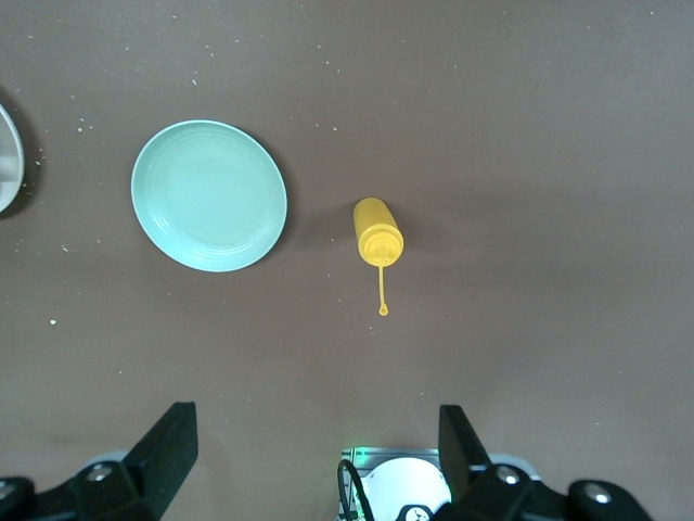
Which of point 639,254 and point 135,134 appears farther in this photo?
point 639,254

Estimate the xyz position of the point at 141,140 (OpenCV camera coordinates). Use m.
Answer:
(-0.268, -0.157, 0.536)

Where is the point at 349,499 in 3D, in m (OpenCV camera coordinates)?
(0.000, 0.441, 0.775)

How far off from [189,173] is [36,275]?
287 millimetres

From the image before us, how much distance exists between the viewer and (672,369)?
0.682 meters

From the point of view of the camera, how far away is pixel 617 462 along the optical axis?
75.7 cm

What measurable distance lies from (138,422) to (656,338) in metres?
0.860

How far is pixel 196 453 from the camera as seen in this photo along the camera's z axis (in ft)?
0.507

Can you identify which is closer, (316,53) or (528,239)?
(316,53)

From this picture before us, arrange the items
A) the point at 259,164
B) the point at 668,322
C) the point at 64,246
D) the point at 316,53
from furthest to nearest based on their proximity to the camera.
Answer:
1. the point at 668,322
2. the point at 64,246
3. the point at 259,164
4. the point at 316,53

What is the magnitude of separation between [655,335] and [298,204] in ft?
1.941

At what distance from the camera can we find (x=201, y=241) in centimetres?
58.3

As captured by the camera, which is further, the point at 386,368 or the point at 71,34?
the point at 386,368

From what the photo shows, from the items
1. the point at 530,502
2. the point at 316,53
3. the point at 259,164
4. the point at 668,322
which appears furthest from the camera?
the point at 668,322

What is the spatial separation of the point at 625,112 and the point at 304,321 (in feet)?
1.696

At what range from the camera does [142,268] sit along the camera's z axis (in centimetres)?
60.4

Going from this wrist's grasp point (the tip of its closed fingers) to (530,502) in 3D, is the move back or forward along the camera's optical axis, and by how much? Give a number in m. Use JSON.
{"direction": "back", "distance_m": 0.067}

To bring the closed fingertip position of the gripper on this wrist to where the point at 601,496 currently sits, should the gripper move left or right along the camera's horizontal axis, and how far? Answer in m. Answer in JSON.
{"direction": "right", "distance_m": 0.068}

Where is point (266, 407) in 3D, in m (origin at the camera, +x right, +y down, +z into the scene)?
(-0.139, 0.243, 0.699)

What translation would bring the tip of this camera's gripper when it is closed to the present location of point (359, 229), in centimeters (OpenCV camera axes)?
(2.2, -9.6, 30.7)

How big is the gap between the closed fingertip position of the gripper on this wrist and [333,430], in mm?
602

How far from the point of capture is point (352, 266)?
0.605 metres

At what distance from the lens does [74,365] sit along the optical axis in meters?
0.663

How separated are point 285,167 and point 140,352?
1.233 feet

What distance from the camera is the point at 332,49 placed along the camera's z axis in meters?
0.500

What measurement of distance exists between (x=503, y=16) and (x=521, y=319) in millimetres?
414

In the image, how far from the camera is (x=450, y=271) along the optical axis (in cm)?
60.9
